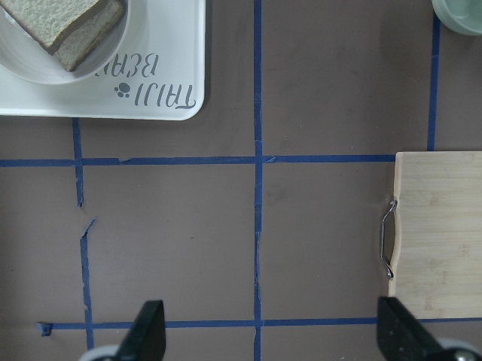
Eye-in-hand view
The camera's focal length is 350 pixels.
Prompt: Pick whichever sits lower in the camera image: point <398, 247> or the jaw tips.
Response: The jaw tips.

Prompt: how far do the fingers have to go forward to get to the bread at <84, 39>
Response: 28.9 cm.

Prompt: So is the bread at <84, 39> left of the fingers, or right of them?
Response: Left.

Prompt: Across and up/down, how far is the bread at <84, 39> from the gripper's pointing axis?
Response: Left: 20.8 cm and up: 20.7 cm.

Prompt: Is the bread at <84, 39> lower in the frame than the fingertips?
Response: No.

